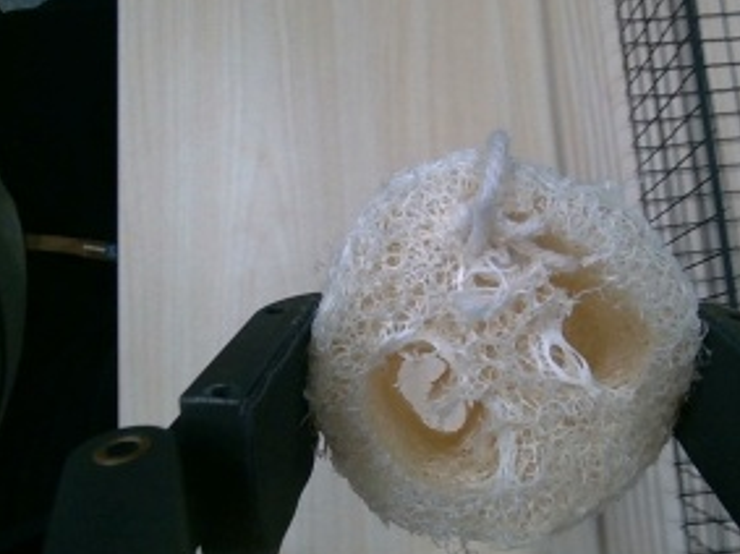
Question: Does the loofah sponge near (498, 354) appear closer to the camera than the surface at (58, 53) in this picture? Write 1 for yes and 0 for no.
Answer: 1

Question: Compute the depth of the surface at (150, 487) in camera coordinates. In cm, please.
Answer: approximately 5.9 cm

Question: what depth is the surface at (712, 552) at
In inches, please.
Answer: approximately 8.7 in

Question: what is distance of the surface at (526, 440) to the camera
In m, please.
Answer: approximately 0.070 m

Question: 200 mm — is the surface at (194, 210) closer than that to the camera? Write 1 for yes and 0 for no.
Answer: 0

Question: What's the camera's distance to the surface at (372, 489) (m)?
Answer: approximately 0.076 m

